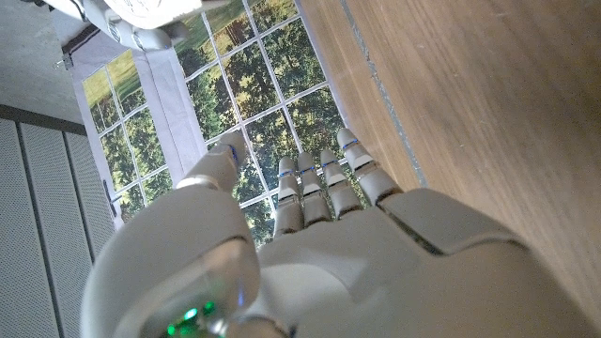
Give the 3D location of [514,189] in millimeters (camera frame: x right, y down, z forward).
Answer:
(147, 10, 142)

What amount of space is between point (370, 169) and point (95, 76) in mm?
1011

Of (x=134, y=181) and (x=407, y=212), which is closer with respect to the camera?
(x=407, y=212)

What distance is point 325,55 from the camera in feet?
1.754

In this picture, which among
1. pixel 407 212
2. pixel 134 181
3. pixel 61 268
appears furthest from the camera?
pixel 61 268

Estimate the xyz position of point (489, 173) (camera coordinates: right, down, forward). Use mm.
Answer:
(145, 0, 157)

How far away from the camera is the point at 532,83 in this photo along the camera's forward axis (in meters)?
0.108

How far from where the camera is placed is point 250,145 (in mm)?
612

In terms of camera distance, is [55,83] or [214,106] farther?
[55,83]

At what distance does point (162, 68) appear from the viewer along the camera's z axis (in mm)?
680

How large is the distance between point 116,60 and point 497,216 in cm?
101.8

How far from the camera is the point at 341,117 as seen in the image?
22.14 inches

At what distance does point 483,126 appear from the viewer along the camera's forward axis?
0.483 feet

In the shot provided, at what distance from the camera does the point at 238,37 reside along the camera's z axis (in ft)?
2.059

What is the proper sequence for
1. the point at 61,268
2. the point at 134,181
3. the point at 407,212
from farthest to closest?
the point at 61,268, the point at 134,181, the point at 407,212

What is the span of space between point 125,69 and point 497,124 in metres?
0.953

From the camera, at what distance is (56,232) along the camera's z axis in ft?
3.153

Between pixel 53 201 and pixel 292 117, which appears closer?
pixel 292 117

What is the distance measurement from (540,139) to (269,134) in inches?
21.05

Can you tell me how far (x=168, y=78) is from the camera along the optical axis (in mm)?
674

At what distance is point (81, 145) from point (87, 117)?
42.5cm

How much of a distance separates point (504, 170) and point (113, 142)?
37.74 inches

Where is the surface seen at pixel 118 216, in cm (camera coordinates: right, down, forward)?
(-59.4, 13.2, 70.7)
